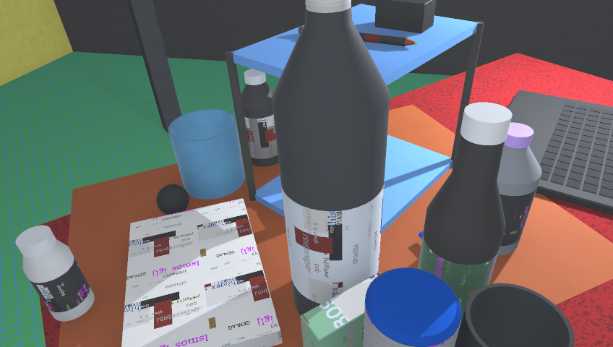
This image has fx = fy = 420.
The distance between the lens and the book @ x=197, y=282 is 0.45 m.
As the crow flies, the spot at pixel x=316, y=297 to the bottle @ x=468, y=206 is 0.17 m.
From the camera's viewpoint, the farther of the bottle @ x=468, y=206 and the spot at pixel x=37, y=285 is the spot at pixel x=37, y=285.
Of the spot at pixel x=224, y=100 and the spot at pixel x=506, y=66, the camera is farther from the spot at pixel x=224, y=100.
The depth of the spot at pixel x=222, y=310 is 0.42 m.
